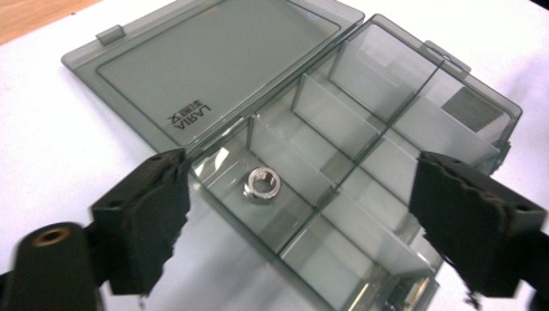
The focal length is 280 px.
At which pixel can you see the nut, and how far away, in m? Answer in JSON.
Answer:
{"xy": [260, 183], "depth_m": 0.186}

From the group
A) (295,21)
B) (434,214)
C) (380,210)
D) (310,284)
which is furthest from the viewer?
(295,21)

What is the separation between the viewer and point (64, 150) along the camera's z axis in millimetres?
182

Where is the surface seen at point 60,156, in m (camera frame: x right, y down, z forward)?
(-0.139, 0.000, 0.180)

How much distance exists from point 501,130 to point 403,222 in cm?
9.9

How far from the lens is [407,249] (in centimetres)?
14.2

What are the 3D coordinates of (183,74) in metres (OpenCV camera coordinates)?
(-0.071, -0.063, 0.218)

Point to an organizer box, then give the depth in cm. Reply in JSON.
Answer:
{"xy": [361, 169], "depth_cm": 20.6}

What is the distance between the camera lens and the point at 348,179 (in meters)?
0.20

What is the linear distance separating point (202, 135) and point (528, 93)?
30.8 centimetres

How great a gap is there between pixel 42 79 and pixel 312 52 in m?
0.21

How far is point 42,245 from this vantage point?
0.193 feet

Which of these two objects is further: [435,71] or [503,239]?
[435,71]

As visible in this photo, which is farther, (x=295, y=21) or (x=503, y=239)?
(x=295, y=21)

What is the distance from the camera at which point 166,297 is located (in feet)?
0.51

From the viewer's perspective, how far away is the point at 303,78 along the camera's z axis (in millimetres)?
186

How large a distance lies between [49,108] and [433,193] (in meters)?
0.24

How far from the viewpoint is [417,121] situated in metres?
0.21

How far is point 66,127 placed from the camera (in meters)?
0.19
